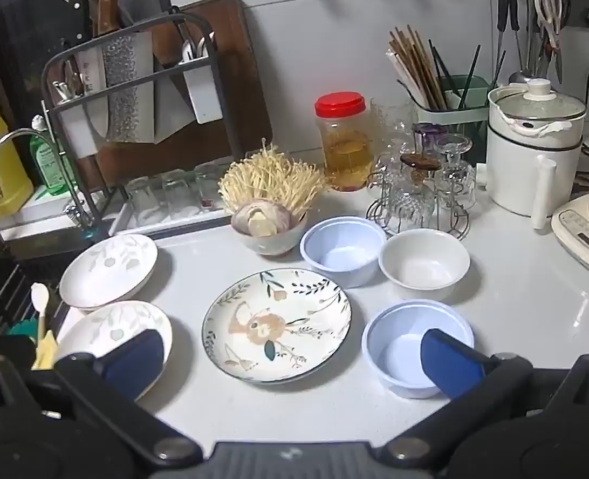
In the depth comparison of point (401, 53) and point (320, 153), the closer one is point (401, 53).
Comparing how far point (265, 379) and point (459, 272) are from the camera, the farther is point (459, 272).
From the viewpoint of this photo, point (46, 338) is 524 mm away.
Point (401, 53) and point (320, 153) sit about 274 mm from each other.
